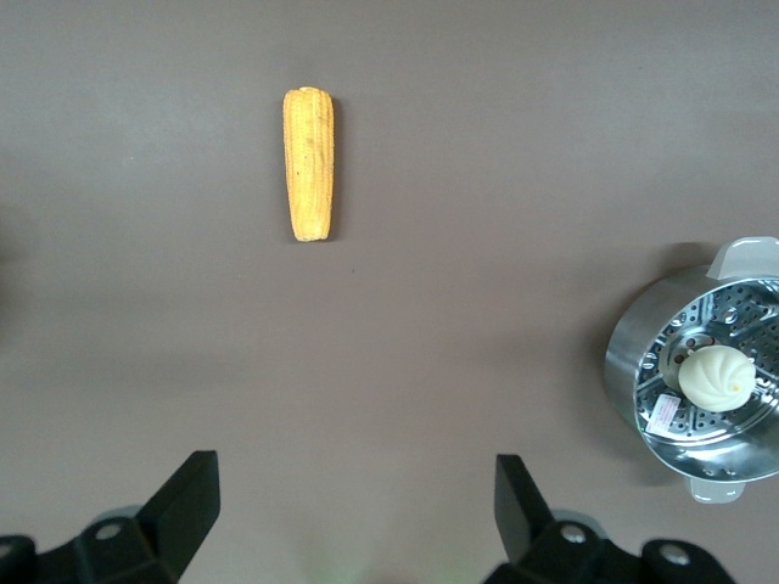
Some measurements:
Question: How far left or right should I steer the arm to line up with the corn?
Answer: 7.0 centimetres left

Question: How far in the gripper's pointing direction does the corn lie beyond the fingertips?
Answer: 33.5 centimetres

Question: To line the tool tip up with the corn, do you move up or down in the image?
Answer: Up

